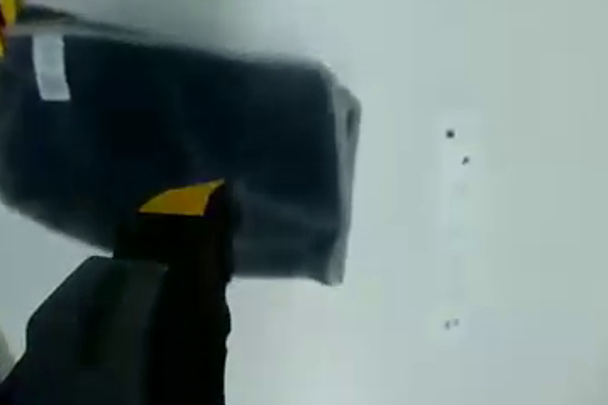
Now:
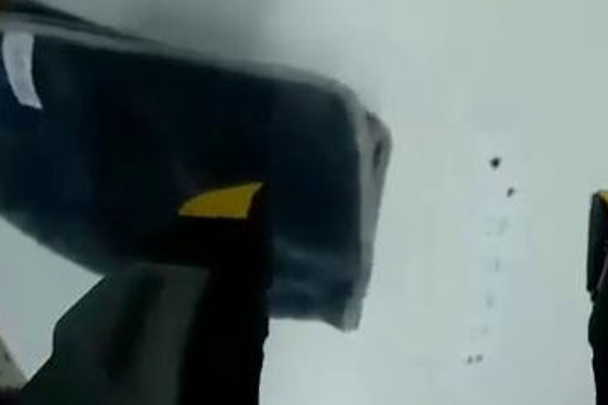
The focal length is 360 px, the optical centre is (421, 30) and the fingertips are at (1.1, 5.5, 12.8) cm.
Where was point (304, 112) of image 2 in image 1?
[284, 82]
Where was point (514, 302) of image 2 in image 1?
[481, 265]
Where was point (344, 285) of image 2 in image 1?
[327, 241]
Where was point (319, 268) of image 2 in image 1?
[304, 224]
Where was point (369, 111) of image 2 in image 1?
[340, 84]
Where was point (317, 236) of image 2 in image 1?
[301, 195]
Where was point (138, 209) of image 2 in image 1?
[140, 188]
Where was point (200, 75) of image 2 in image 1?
[206, 62]
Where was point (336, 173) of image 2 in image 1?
[315, 140]
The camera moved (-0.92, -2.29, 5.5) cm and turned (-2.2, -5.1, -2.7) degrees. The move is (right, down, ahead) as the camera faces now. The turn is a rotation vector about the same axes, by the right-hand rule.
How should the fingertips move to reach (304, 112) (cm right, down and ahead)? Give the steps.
Match in image 1: (284, 82)
Lens distortion: small
Corrected for the turn = (284, 82) rotated by (2.2, 5.1, 2.7) degrees = (318, 61)
Shift in y = 61 - 112 = -51 px
Pixels from centre = 61 - 30 = 31 px
Depth = (focal length * move down - pixels from centre * move ahead) / shift = (360 * (-2.29) - 31 * 5.5) / (-51) = (-824.4 - 170.5) / (-51) = -994.9 / (-51) = 19.5 cm
Right of the camera ~ -6.8 cm
Down from the camera ~ 4.7 cm
From the fingertips = (right, down, depth) - fingertips = (-6.8, 4.7, 19.5) - (1.1, 5.5, 12.8) = (-7.9, -0.8, 6.7) cm
Between the fingers? no
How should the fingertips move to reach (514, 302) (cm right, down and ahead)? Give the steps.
Match in image 1: (481, 265)
Lens distortion: too large to triangulate
Estimated depth ~ 26.9 cm
Right of the camera ~ 9.0 cm
Down from the camera ~ 26.6 cm
From the fingertips = (right, down, depth) - fingertips = (9.0, 26.6, 26.9) - (1.1, 5.5, 12.8) = (7.9, 21.1, 14.1) cm
Between the fingers? no
